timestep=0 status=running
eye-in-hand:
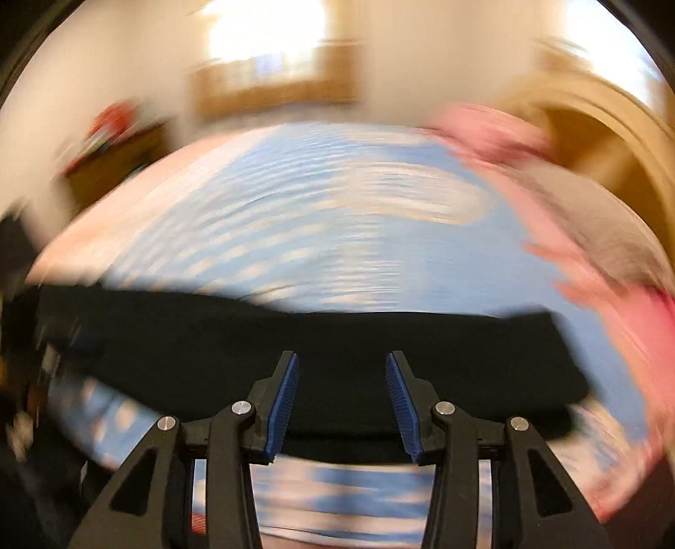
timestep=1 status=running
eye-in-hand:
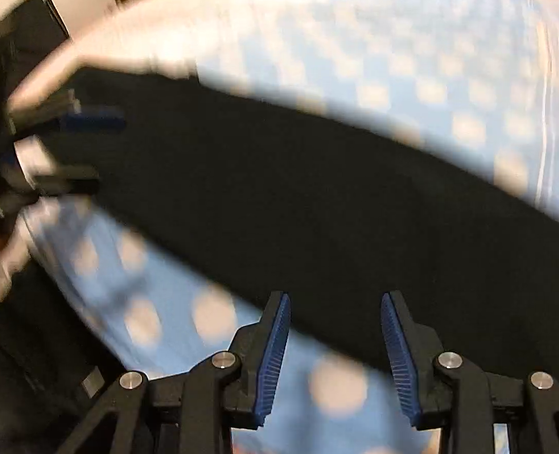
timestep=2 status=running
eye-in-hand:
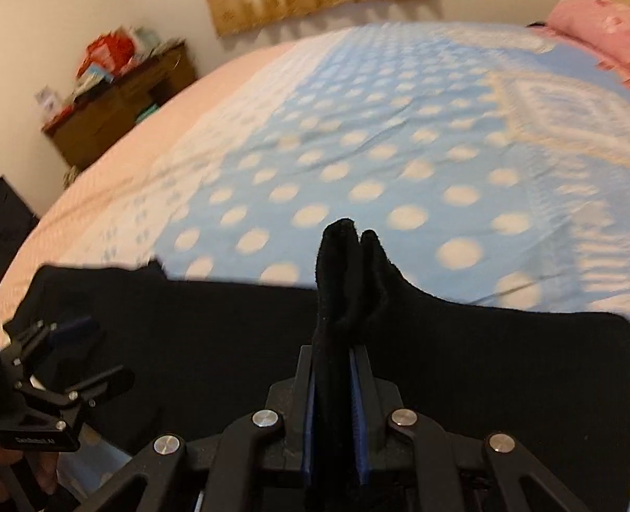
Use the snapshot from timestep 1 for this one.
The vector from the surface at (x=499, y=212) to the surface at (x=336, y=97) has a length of 17.1 centimeters.
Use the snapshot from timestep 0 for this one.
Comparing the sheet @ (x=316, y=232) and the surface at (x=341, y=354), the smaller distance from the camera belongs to the surface at (x=341, y=354).
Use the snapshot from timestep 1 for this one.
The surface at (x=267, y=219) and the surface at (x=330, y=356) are 9.2 centimeters apart.
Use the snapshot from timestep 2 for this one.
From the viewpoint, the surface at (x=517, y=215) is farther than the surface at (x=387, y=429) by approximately 16.2 centimeters.
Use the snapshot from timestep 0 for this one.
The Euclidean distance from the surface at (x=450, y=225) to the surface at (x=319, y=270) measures 24.4 centimeters.
